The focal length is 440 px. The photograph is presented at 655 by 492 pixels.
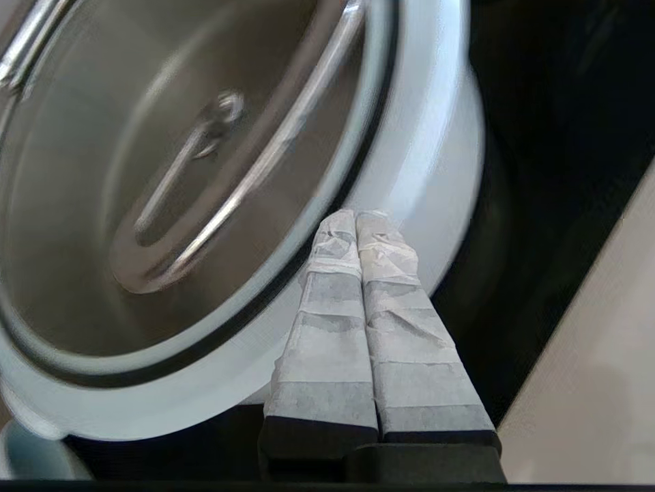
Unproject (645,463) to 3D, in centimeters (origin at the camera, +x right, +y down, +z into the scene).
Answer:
(14.4, 9.9, 20.1)

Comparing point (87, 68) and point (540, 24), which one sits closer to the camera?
point (540, 24)

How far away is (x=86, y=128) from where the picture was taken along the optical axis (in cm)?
36.9

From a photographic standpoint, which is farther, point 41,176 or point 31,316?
point 41,176

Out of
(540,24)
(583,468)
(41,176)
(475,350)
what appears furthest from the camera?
(41,176)

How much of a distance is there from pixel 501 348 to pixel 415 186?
128 millimetres

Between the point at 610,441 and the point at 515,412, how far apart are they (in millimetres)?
42

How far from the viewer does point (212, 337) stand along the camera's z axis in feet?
0.585

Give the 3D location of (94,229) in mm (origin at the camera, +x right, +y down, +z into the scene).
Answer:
(-194, -14, 364)

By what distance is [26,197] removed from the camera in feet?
1.066

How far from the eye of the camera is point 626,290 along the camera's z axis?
22.6 centimetres

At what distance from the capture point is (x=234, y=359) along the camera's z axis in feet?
0.559

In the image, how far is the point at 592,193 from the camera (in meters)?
0.246

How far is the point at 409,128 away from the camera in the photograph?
6.44 inches

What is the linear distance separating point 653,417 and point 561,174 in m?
0.132

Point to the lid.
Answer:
(167,205)

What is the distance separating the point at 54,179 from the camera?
346 mm

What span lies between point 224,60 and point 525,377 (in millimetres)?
333
